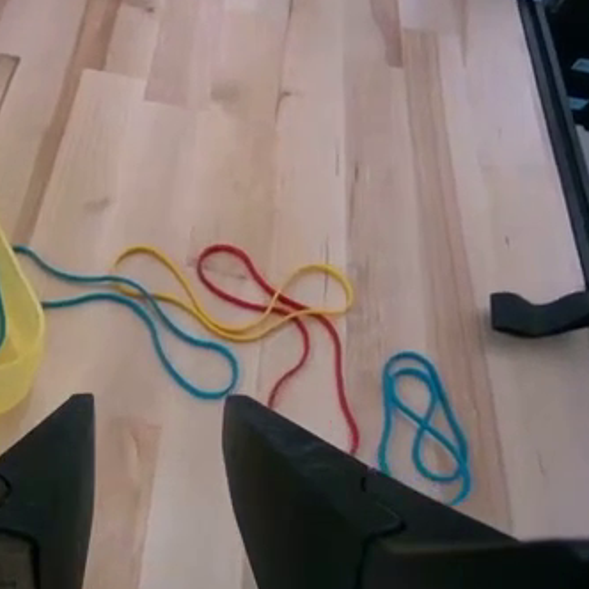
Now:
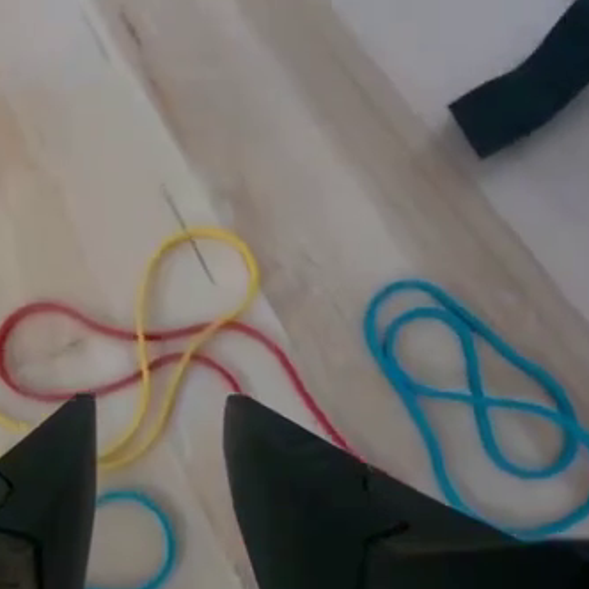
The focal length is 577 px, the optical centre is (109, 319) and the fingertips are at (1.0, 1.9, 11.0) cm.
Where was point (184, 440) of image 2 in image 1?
[267, 350]
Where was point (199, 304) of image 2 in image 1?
[312, 299]
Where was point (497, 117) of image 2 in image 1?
[512, 317]
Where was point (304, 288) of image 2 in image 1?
[368, 327]
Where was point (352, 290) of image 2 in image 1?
[391, 343]
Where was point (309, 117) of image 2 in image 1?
[420, 262]
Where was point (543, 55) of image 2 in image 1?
[551, 306]
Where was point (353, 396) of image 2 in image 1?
[363, 386]
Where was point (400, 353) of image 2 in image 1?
[397, 384]
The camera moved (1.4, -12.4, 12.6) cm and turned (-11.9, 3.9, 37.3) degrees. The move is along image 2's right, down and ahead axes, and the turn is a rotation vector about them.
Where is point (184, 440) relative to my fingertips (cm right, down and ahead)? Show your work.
In image 1: (267, 350)
Lens distortion: small
Without the rotation = (267, 350) rotated by (11.9, -3.9, -37.3) degrees = (180, 147)
Shift in y = 147 − 440 = -293 px
Pixels from centre = 147 − 319 = -172 px
Depth = (focal length × move down − pixels from centre × move ahead) ÷ shift = (577 × (-12.4) − (-172) × 12.6) ÷ (-293) = (-7154.8 − (-2167.2)) ÷ (-293) = -4987.6 ÷ (-293) = 17.0 cm
Right of the camera = (x − centre x) × depth ÷ focal length = (184 − 109) × 17.0 ÷ 577 = 2.2 cm
Down from the camera = (y − centre y) × depth ÷ focal length = (440 − 319) × 17.0 ÷ 577 = 3.6 cm
From the fingertips = (right, down, depth) − fingertips = (2.2, 3.6, 17.0) − (1.0, 1.9, 11.0) = (1.2, 1.7, 6.0) cm
Between the fingers? no
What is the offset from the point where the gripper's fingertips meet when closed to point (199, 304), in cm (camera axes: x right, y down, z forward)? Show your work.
In image 1: (312, 299)
Lens distortion: small
Without the rotation = (312, 299) rotated by (11.9, -3.9, -37.3) degrees = (187, 74)
Shift in y = 74 − 304 = -230 px
Pixels from centre = 74 − 319 = -245 px
Depth = (focal length × move down − pixels from centre × move ahead) ÷ shift = (577 × (-12.4) − (-245) × 12.6) ÷ (-230) = (-7154.8 − (-3087)) ÷ (-230) = -4067.8 ÷ (-230) = 17.7 cm
Right of the camera = (x − centre x) × depth ÷ focal length = (199 − 109) × 17.7 ÷ 577 = 2.8 cm
Down from the camera = (y − centre y) × depth ÷ focal length = (304 − 319) × 17.7 ÷ 577 = -0.5 cm
From the fingertips = (right, down, depth) − fingertips = (2.8, -0.5, 17.7) − (1.0, 1.9, 11.0) = (1.8, -2.4, 6.7) cm
Between the fingers? no
